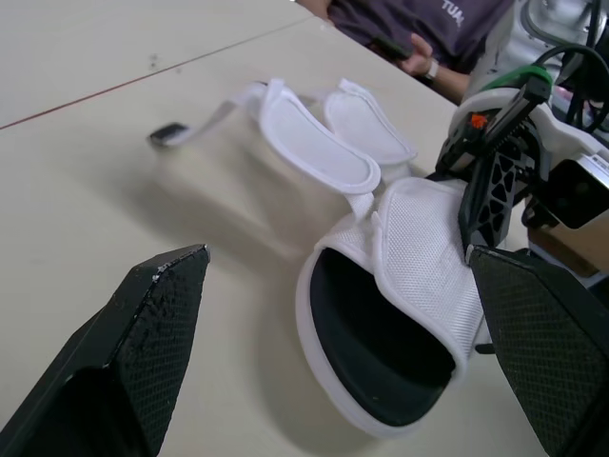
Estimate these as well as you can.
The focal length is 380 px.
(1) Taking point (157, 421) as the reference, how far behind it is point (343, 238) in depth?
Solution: It's 12.6 cm farther away.
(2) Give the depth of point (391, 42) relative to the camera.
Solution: Approximately 95.4 cm.
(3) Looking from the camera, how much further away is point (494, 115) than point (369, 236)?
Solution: 3.5 cm behind.
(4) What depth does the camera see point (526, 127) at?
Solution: I'd say 22.7 cm.
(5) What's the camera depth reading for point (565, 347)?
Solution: Point (565, 347) sits about 6.4 cm away.
